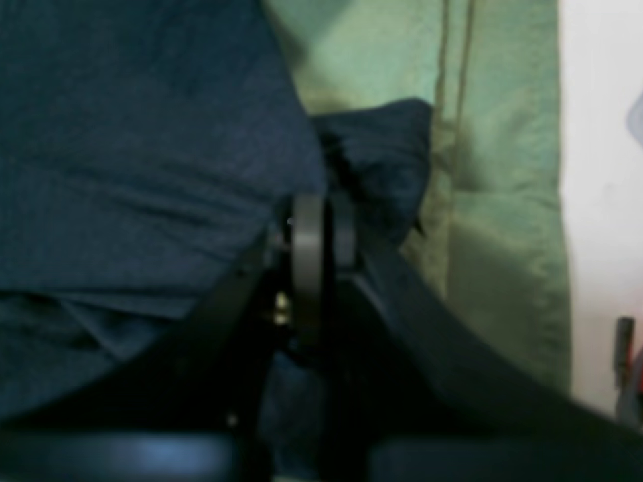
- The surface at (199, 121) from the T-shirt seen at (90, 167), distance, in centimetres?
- Around 4.7 centimetres.
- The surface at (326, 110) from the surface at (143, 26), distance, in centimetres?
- Around 8.3 centimetres.
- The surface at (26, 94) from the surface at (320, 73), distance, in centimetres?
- Around 12.3 centimetres.
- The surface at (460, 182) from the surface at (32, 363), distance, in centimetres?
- Around 18.7 centimetres.
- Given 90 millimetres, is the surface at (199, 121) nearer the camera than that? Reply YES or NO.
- NO
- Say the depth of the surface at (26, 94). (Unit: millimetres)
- Roughly 150 millimetres.
